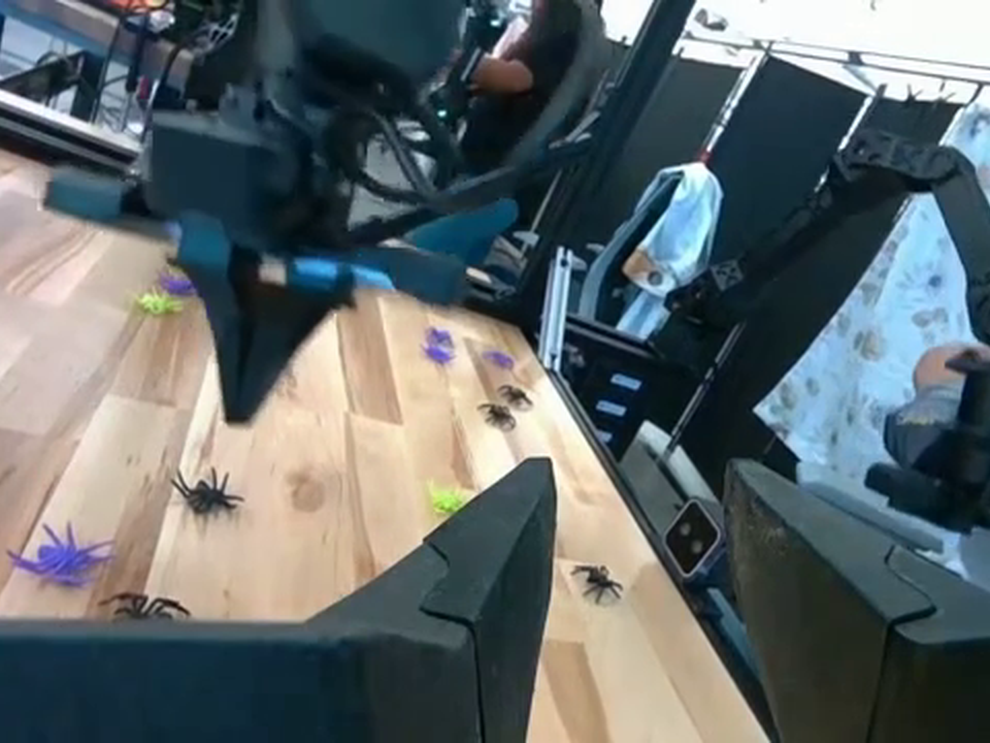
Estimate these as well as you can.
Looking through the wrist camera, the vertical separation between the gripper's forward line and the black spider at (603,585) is 8.6 inches down.
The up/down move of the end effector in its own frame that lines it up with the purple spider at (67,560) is 4.2 inches down.
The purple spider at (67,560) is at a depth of 10.6 inches.
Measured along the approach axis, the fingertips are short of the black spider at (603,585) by 10.4 inches.
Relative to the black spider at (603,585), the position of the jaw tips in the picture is higher.
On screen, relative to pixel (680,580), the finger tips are higher.
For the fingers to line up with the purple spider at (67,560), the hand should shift 8.8 inches left.
